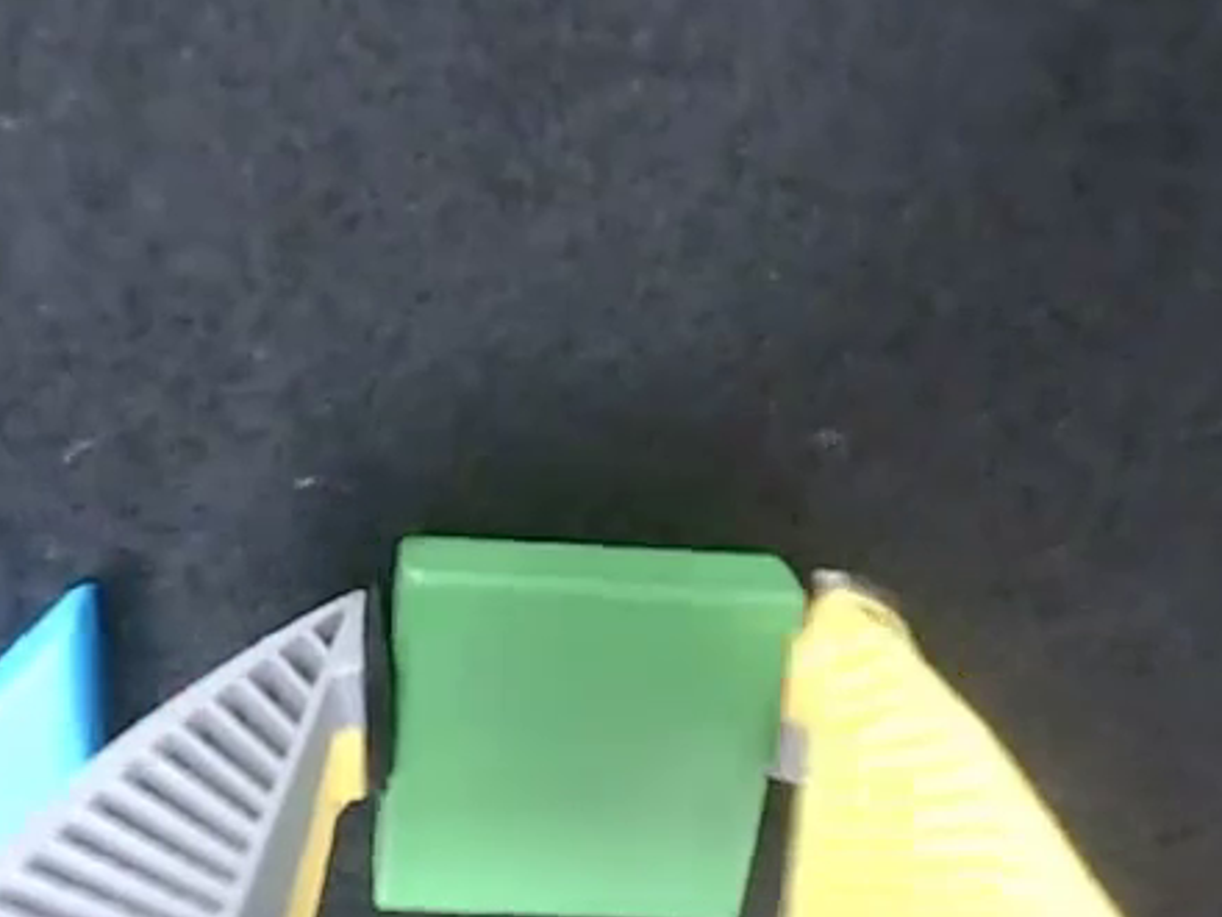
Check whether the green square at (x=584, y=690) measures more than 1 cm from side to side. Yep
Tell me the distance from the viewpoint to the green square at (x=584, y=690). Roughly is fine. 10 cm
